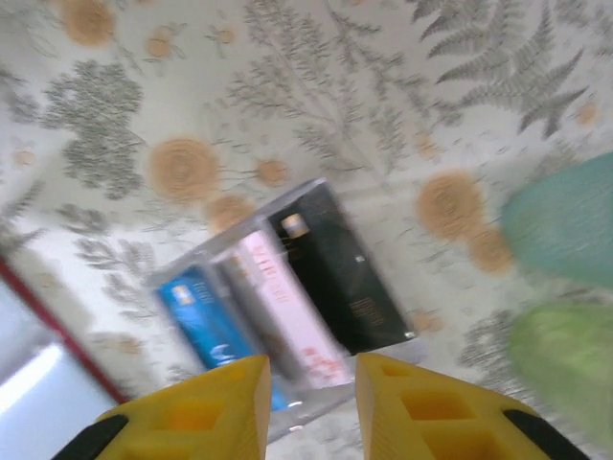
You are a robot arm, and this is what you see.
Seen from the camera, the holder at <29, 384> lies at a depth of 0.21 m.
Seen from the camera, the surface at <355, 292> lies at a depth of 0.18 m.
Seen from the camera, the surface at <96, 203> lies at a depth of 0.22 m.
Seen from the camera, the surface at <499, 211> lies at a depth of 0.25 m.
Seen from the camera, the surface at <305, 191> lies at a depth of 0.18 m.
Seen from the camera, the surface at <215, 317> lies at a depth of 0.19 m.
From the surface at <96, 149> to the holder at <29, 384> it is 0.14 m.
